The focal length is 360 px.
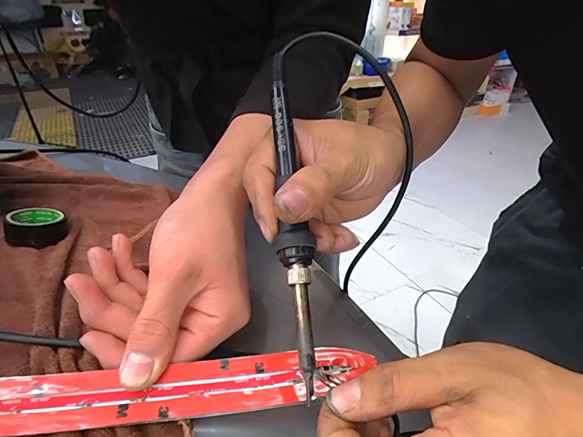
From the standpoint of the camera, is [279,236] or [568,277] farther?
[568,277]

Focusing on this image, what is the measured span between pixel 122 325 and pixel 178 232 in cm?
6.3

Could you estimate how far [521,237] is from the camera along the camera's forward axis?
477mm

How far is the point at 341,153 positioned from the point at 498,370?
0.14 metres

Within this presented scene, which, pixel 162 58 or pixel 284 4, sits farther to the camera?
pixel 162 58

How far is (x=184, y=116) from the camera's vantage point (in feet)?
1.68

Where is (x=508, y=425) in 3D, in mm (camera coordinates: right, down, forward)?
(86, 82, 141)

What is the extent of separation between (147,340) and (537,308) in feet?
1.55

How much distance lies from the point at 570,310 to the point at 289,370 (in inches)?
15.54

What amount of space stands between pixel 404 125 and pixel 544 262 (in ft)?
1.03

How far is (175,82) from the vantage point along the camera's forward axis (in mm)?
485

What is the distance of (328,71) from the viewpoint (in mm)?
358

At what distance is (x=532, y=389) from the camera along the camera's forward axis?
0.16m

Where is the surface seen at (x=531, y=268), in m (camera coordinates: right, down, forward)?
(0.305, 0.064, 0.452)

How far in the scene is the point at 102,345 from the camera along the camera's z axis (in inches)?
7.88

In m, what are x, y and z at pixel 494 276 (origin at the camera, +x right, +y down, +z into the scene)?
(0.298, 0.085, 0.520)

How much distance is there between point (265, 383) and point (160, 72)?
1.507ft

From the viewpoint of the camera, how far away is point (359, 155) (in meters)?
0.22

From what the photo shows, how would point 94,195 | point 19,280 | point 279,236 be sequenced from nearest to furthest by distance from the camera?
point 279,236
point 19,280
point 94,195

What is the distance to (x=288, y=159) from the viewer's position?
0.706ft

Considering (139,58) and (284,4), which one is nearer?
(284,4)

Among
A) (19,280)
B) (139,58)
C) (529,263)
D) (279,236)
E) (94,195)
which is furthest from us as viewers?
(139,58)

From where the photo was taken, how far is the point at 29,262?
0.28 m
